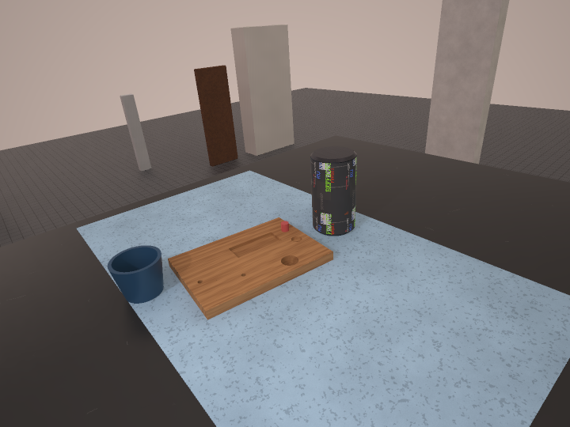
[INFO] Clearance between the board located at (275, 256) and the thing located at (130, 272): 1.8 centimeters
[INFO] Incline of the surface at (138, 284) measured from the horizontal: 81°
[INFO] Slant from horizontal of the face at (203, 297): 0°
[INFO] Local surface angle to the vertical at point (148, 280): 9°
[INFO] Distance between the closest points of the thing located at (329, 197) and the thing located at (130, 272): 22.6 centimeters
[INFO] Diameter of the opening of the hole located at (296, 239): 1.6 centimeters
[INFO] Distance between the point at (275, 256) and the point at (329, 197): 11.5 centimeters
